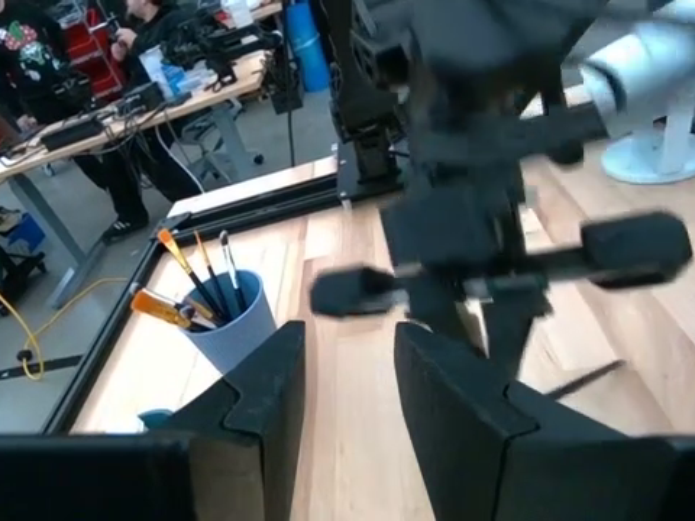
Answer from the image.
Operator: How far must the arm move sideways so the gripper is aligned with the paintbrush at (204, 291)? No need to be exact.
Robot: left: 11 cm
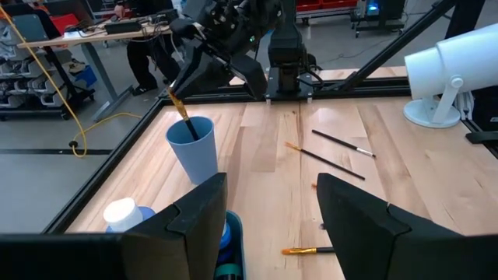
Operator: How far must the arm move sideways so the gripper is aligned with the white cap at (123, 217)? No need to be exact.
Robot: left: 12 cm
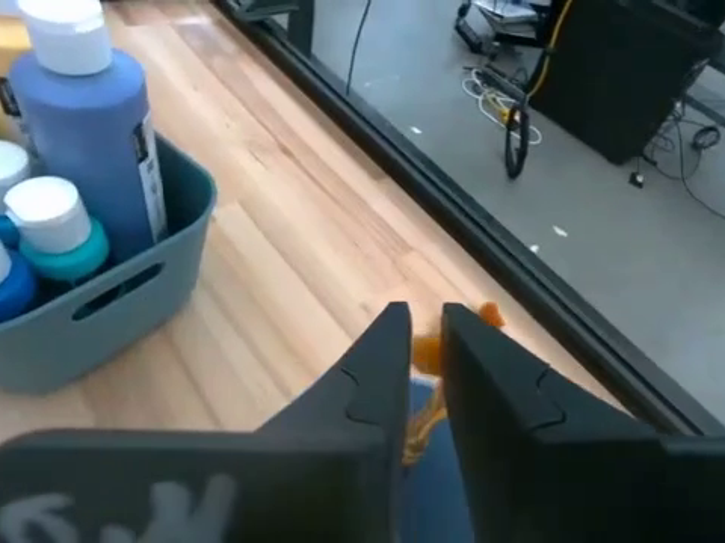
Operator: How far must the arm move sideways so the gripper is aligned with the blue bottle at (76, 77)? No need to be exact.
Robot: left: 14 cm
